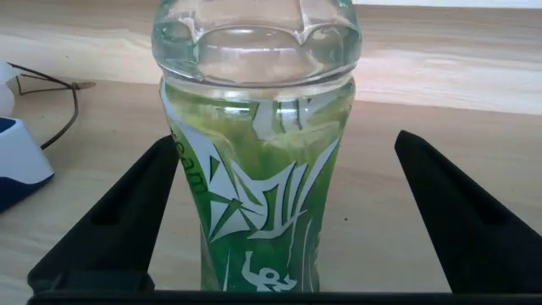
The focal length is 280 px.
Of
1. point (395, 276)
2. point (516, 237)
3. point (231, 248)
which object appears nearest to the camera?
point (516, 237)

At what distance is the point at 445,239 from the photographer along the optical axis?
88 mm

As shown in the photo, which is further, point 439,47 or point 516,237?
point 439,47

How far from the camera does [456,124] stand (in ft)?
1.390

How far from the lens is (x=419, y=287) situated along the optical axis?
20.4 cm

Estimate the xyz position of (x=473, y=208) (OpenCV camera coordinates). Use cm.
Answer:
(5.9, 1.6, 8.0)

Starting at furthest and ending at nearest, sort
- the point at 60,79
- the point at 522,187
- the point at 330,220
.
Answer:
1. the point at 60,79
2. the point at 522,187
3. the point at 330,220

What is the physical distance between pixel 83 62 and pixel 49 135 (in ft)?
0.873

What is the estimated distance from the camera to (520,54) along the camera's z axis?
41.0 cm

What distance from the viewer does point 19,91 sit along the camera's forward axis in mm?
527

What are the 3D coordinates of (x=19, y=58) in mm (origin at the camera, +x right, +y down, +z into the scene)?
(-551, -207, 605)

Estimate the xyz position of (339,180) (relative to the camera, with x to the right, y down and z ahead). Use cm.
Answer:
(7.7, 3.0, 30.8)

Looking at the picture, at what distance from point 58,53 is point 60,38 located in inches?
1.40

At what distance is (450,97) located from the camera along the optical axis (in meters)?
0.463

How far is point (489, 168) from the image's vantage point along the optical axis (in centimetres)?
33.2

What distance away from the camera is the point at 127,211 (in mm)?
78

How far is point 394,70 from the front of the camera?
45.8cm

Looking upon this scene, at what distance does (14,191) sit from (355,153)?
1.194 ft

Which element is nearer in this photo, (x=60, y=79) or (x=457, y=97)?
(x=457, y=97)

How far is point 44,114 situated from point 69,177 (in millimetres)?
219

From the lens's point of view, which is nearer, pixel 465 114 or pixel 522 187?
pixel 522 187

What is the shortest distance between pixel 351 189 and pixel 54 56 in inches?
26.17

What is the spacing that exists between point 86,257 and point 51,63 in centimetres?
71.8
